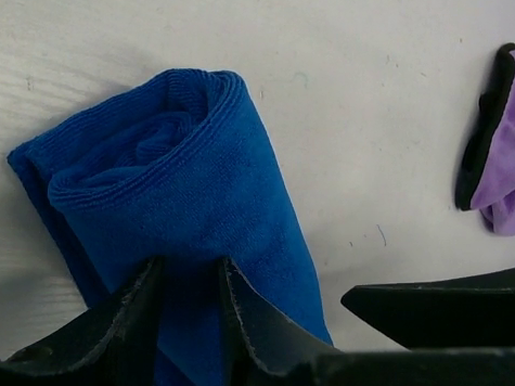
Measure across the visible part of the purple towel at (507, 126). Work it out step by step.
Actual size ≈ 22.1 cm
Opposite edges: (500, 233), (514, 45)
Apparent size = √((514 - 500)² + (233 - 45)²) = 189 px
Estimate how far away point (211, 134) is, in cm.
13.2
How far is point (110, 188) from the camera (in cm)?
12.7
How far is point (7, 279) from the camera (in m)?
0.152
